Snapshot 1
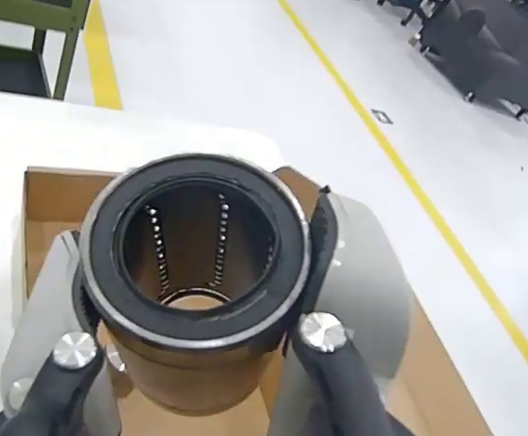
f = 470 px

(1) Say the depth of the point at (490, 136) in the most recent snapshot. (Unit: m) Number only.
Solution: 2.93
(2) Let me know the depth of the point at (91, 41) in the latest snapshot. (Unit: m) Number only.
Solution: 1.73
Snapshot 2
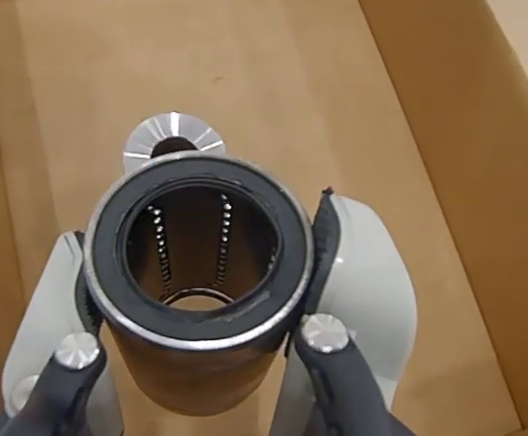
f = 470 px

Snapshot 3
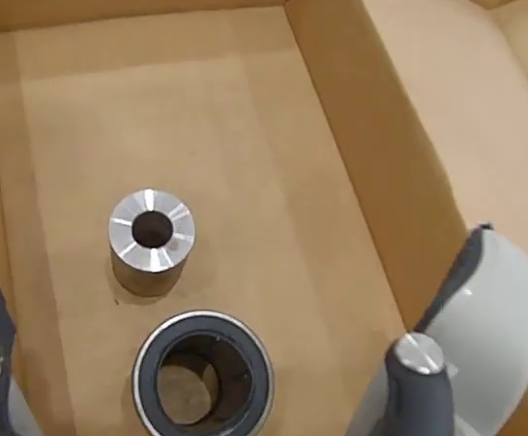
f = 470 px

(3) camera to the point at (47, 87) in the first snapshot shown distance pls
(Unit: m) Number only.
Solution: 1.29
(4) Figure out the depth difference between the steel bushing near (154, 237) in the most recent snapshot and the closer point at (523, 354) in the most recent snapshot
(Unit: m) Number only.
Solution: 0.12
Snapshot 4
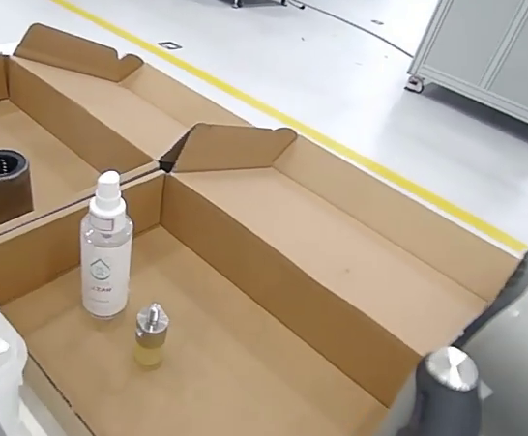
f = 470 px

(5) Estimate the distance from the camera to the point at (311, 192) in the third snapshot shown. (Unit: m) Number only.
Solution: 0.28
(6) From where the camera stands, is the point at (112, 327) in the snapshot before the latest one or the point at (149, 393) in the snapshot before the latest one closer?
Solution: point at (149, 393) in the snapshot before the latest one
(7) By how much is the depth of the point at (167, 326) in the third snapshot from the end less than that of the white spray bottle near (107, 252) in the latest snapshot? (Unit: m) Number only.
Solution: 0.25
